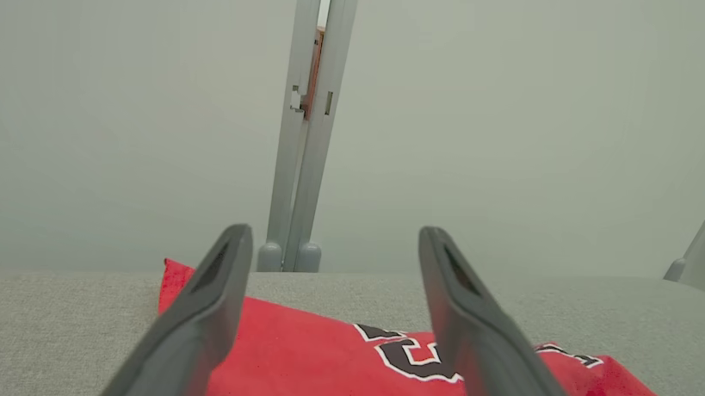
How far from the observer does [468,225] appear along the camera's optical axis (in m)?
0.82

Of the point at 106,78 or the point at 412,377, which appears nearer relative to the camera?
the point at 412,377

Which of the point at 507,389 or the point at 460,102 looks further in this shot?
the point at 460,102

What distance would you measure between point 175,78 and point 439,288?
1.856ft

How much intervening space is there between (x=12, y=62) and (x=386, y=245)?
62.3 cm

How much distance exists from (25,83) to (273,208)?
0.38 metres

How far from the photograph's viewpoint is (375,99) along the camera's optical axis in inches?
26.07

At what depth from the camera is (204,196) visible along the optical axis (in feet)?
2.09

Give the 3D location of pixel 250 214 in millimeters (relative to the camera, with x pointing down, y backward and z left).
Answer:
(27, -670, 165)

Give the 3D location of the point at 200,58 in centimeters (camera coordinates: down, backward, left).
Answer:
(-18.8, -55.9, 20.4)

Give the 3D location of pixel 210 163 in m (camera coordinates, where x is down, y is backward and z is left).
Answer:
(-0.053, -0.619, 0.213)

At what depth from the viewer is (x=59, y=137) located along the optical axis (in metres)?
0.54

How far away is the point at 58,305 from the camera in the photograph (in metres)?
0.30

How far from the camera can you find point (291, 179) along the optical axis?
26.48 inches

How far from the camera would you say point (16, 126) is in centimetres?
51.8

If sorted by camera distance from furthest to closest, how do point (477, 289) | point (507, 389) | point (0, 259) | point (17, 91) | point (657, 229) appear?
point (657, 229) > point (0, 259) > point (17, 91) > point (477, 289) > point (507, 389)

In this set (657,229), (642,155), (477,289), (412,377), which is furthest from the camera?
(657,229)

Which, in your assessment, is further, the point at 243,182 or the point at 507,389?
the point at 243,182

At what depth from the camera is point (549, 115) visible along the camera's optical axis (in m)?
0.78

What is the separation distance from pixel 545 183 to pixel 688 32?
364 mm

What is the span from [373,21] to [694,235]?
3.188ft

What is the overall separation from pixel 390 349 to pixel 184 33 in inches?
19.25

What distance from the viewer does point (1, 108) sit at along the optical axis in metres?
0.50
